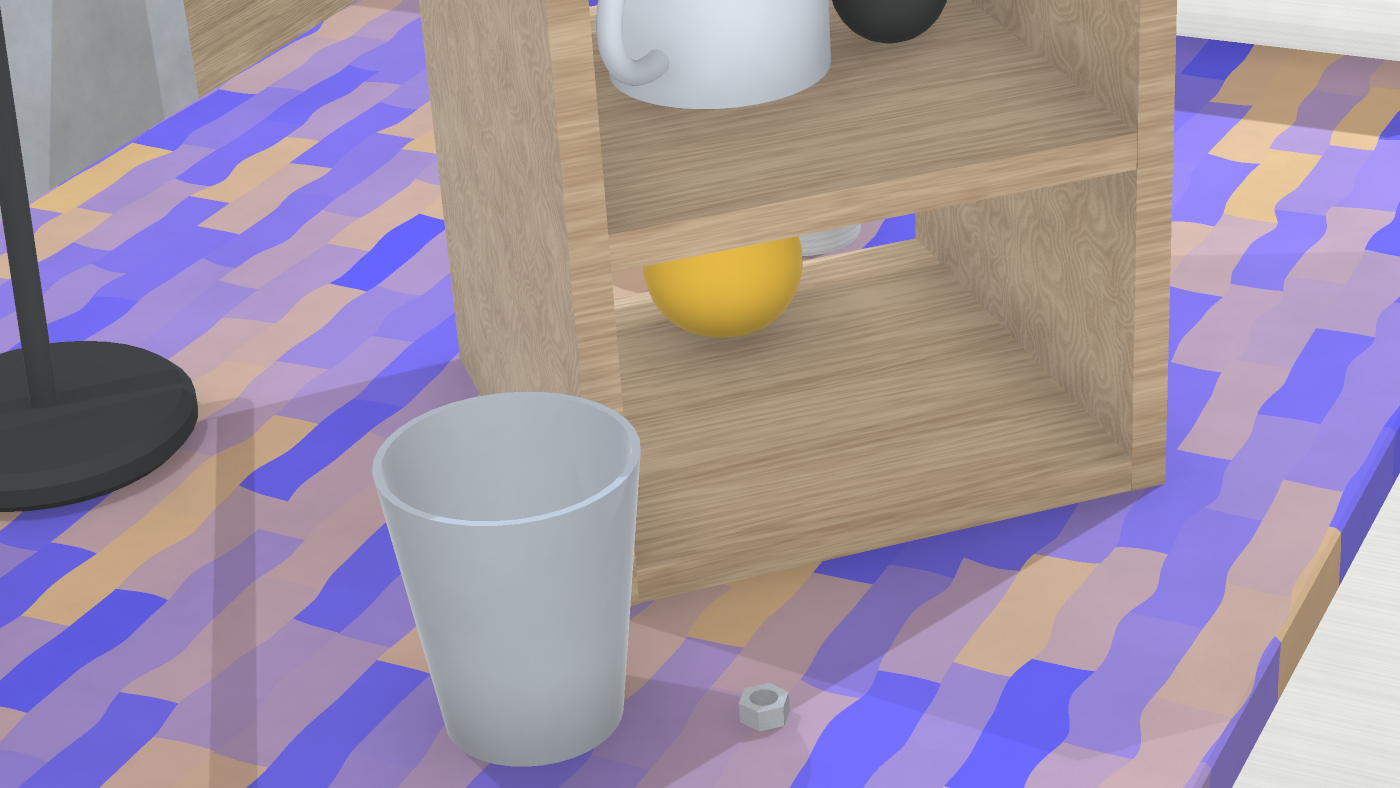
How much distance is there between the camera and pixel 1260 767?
1.72m

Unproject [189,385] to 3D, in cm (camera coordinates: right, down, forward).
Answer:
(-22.3, -0.4, 118.6)

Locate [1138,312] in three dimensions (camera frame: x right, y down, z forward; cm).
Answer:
(16.9, -3.2, 105.2)

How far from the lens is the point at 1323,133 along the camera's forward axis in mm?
1388

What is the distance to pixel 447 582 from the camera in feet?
2.98

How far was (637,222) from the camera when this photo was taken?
3.191 feet

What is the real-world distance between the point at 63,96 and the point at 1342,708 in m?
0.90

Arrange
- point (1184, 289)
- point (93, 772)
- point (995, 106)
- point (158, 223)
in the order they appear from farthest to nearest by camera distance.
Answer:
point (158, 223) → point (1184, 289) → point (995, 106) → point (93, 772)

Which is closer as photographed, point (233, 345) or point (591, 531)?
point (591, 531)

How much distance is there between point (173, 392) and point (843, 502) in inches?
12.08

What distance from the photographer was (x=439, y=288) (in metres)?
1.29

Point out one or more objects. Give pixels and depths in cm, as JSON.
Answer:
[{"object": "cup", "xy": [518, 583], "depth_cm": 90.2}]

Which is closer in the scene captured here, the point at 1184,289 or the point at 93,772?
the point at 93,772

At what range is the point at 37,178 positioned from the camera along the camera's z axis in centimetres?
176.1

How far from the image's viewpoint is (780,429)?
112.1cm

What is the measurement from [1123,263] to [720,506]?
18.3cm

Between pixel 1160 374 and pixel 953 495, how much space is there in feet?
0.31

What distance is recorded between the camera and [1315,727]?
1.69 m
